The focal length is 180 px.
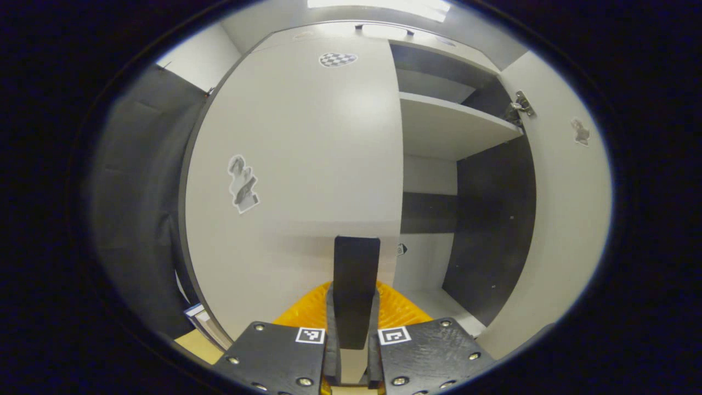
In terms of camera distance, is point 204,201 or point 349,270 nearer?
point 349,270

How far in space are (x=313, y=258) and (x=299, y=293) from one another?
5.1cm

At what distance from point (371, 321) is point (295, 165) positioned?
154mm

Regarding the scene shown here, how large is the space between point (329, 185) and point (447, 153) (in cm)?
36.9

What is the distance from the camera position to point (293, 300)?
0.151 meters

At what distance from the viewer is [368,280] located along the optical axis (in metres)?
0.108

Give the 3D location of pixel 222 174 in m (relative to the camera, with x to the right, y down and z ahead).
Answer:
(-0.144, -0.032, 0.159)

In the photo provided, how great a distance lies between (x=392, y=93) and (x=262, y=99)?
15.5 cm

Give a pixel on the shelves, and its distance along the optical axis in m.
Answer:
[455,126], 0.247 m

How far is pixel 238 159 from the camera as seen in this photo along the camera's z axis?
0.159 metres

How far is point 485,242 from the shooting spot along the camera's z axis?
28.8 centimetres

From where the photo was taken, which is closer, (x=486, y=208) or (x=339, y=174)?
(x=339, y=174)

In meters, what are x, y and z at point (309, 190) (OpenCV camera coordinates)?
(-0.036, -0.009, 0.155)

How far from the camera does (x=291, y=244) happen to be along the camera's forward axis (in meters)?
0.153

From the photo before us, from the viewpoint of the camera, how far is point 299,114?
159 millimetres

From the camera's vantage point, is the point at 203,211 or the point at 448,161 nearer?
the point at 203,211

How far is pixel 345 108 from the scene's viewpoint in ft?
0.520

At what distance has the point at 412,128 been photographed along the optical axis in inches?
11.27
